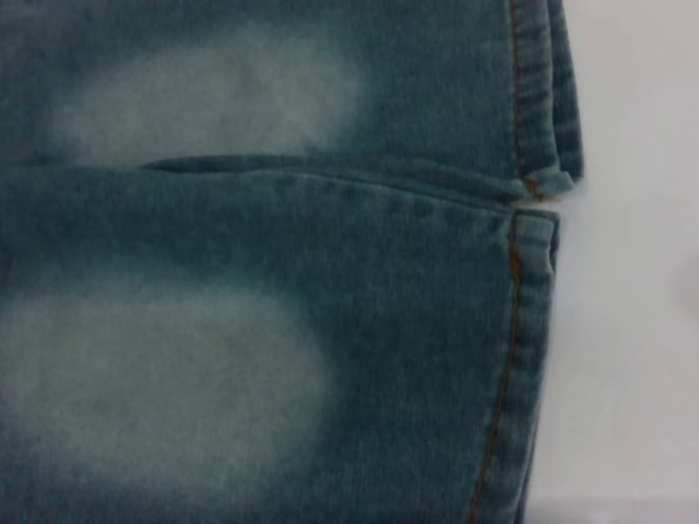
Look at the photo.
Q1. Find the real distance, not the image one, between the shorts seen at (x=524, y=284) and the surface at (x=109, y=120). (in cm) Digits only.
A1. 23.2

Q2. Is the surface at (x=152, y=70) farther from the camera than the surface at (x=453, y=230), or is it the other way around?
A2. surface at (x=152, y=70)

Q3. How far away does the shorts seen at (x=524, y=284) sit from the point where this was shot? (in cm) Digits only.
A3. 26.3

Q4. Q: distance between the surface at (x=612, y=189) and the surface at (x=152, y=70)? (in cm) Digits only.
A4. 24.2

